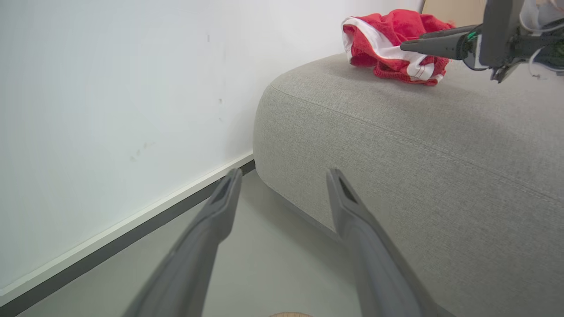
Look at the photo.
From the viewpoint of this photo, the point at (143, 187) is 442 mm away.
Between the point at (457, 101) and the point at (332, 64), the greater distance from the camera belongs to the point at (332, 64).
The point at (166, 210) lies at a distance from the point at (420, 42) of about 573 mm.
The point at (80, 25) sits 273 mm from the camera.
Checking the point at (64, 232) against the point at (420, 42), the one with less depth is the point at (420, 42).
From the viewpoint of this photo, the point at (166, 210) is 499 mm away.
